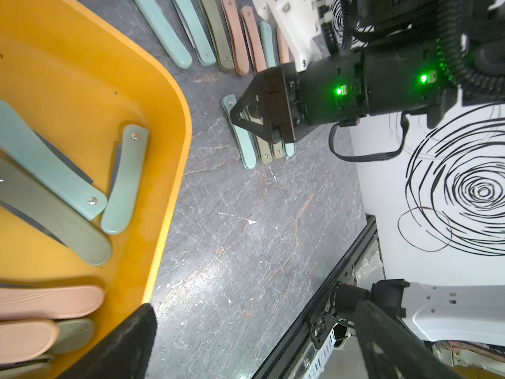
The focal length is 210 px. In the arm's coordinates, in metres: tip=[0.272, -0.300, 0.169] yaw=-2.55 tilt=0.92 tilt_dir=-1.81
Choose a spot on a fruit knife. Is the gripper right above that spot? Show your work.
Fruit knife: at (38, 153)
Going straight down, the gripper lands at: (141, 258)
Gap right in the image: about -0.078 m
Gap up in the image: about 0.083 m
Image right, in the arm's axes = (cos(yaw), sin(yaw)) = (cos(-2.55), sin(-2.55)) = (-0.830, -0.558)
Image up, in the arm's axes = (-sin(yaw), cos(yaw)) = (0.558, -0.830)
Move = gap right * image right + gap up * image up = -0.078 * (-0.830, -0.558) + 0.083 * (0.558, -0.830) = (0.111, -0.025) m
Target = tip + move = (0.272, -0.300) + (0.111, -0.025) = (0.383, -0.325) m
Length of the move = sqrt(0.111^2 + (-0.025)^2) = 0.114 m
Lined up (within 0.02 m)? 0.114 >= 0.02, so no
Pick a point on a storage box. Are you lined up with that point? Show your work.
Storage box: at (180, 138)
Going straight down, the gripper lands at: (141, 258)
Gap right in the image: about 0.008 m
Gap up in the image: about 0.102 m
Image right, in the arm's axes = (cos(yaw), sin(yaw)) = (cos(-2.55), sin(-2.55)) = (-0.830, -0.558)
Image up, in the arm's axes = (-sin(yaw), cos(yaw)) = (0.558, -0.830)
Move = gap right * image right + gap up * image up = 0.008 * (-0.830, -0.558) + 0.102 * (0.558, -0.830) = (0.050, -0.089) m
Target = tip + move = (0.272, -0.300) + (0.050, -0.089) = (0.322, -0.389) m
Length of the move = sqrt(0.050^2 + (-0.089)^2) = 0.102 m
Lined up (within 0.02 m)? 0.102 >= 0.02, so no
